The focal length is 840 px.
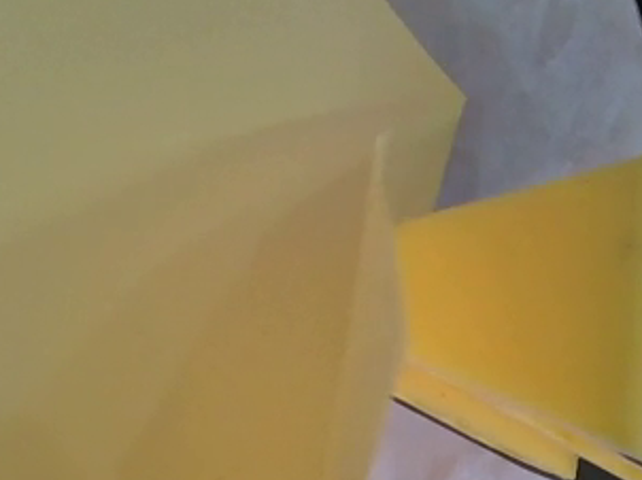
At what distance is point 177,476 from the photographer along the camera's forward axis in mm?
150

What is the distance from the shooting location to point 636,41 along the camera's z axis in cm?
29.5

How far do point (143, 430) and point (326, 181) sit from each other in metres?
0.067

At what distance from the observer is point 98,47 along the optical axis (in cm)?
14.3

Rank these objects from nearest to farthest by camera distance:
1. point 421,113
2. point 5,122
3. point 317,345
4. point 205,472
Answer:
1. point 5,122
2. point 205,472
3. point 317,345
4. point 421,113

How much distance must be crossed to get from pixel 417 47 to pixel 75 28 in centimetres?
9.0

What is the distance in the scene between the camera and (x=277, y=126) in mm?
172

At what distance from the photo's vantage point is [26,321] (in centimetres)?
13.1

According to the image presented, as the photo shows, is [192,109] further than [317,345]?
No

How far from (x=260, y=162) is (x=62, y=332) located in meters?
0.054

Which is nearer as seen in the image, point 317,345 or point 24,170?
point 24,170

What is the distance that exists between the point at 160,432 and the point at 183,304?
0.024m

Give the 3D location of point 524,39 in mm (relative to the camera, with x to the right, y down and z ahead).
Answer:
(56, -55, 240)

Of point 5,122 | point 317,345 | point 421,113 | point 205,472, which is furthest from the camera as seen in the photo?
point 421,113

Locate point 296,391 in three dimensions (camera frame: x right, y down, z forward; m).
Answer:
(-0.005, 0.032, 0.173)

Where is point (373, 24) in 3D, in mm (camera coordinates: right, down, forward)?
(11, -47, 192)

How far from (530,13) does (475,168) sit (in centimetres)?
5.1

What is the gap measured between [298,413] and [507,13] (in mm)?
126

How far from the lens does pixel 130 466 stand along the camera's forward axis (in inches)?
5.64

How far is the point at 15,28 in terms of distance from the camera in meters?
0.132

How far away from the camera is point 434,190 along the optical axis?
8.18 inches

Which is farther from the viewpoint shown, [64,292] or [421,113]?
[421,113]

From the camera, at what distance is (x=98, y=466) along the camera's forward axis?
13.9cm
